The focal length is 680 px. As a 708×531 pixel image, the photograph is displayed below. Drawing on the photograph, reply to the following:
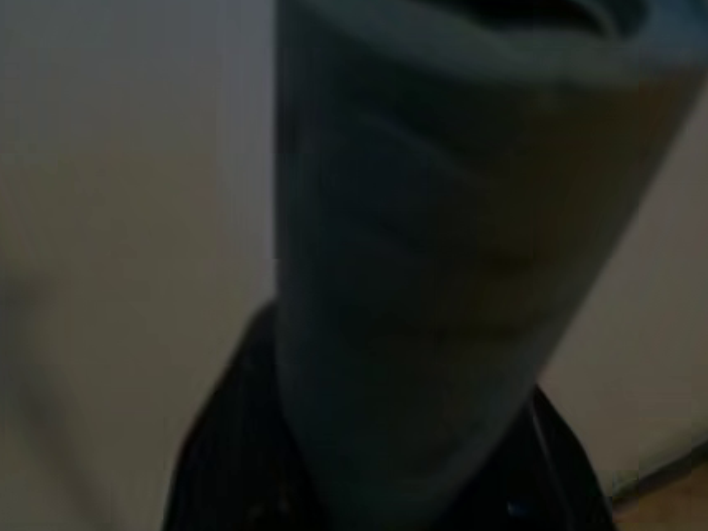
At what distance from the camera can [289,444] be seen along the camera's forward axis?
0.067m

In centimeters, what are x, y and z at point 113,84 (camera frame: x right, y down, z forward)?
(-10.0, -7.5, 27.1)

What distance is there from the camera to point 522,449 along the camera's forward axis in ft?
0.231

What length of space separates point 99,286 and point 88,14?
16.1cm

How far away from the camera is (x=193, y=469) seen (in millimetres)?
67

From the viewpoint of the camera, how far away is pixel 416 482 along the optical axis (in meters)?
0.068

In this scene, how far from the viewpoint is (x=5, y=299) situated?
360mm

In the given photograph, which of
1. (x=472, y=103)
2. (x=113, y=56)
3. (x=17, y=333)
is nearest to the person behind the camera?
(x=472, y=103)

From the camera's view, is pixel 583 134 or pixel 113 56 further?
pixel 113 56

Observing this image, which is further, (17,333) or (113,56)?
(17,333)

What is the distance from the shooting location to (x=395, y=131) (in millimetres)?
56

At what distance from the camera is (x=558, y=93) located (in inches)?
2.07

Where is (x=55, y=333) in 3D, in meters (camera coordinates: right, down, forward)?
(-0.173, 0.040, 0.386)

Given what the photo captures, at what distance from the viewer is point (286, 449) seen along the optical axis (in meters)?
0.067

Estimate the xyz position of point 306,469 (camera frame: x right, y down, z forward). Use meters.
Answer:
(-0.005, 0.021, 0.069)

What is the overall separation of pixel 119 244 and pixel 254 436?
29.6cm

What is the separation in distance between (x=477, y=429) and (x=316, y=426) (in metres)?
0.015

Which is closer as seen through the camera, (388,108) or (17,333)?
(388,108)

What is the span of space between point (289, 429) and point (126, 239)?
29.2 cm

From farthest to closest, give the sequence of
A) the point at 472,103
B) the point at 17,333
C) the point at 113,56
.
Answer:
the point at 17,333
the point at 113,56
the point at 472,103

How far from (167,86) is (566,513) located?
0.820 feet

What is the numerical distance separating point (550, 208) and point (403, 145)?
14 mm

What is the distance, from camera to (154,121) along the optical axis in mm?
286
